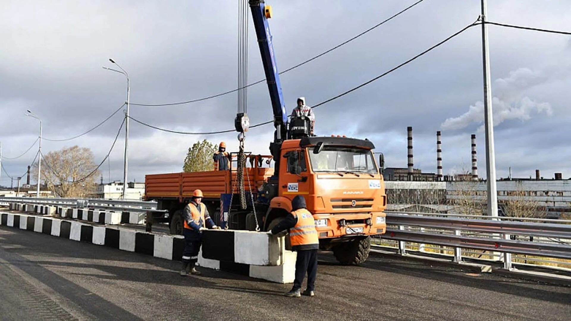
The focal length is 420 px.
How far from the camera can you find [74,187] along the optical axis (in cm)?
6334

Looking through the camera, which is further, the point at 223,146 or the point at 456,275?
the point at 223,146

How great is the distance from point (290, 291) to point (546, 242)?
16.7 ft

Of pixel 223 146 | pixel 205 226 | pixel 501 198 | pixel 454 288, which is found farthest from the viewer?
pixel 501 198

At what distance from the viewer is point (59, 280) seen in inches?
294

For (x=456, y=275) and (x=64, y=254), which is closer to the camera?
(x=456, y=275)

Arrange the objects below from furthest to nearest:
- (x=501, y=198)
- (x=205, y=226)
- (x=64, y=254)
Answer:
(x=501, y=198), (x=64, y=254), (x=205, y=226)

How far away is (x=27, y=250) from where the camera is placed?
36.3 feet

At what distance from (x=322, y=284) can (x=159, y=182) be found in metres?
8.42

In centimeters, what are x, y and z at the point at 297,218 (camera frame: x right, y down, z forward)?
(19, 92, 673)

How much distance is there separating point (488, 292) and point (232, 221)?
623 cm

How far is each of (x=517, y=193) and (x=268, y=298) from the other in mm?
46769

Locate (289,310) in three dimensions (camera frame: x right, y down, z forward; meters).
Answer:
(0.06, 2.06, 5.78)

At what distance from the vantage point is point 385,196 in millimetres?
9094

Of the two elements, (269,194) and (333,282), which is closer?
(333,282)

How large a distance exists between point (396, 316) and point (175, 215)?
9468mm

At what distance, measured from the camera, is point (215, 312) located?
18.5 feet

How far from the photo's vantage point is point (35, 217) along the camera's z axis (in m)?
16.5

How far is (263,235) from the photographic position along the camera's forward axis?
7.37 meters

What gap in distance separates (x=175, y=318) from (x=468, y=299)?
433 centimetres

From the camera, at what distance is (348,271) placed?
8.66 metres

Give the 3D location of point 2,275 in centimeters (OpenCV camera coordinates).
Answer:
(-530, 215, 789)

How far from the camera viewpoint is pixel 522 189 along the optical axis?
48125 millimetres
